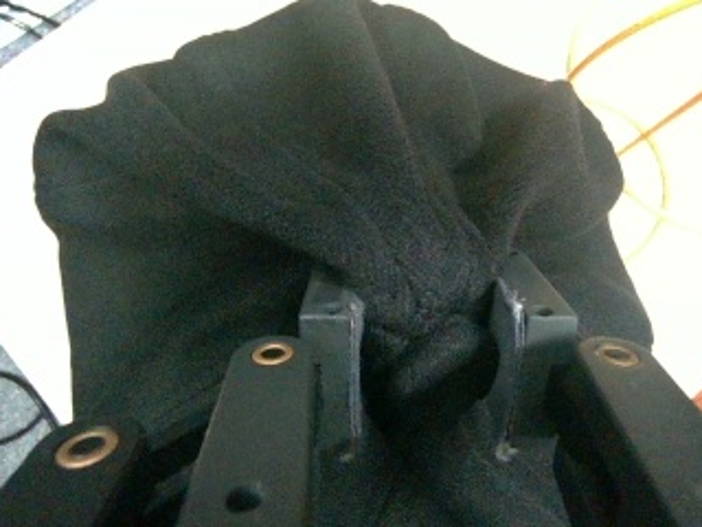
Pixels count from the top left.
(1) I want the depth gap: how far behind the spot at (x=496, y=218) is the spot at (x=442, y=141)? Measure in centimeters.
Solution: 2.6 cm
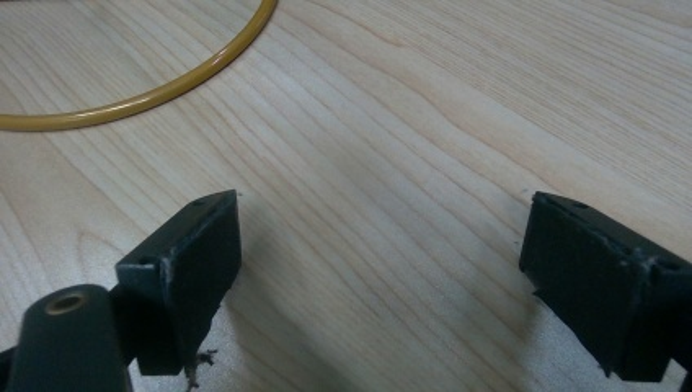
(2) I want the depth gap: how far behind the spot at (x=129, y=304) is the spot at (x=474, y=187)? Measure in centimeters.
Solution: 5.4 cm
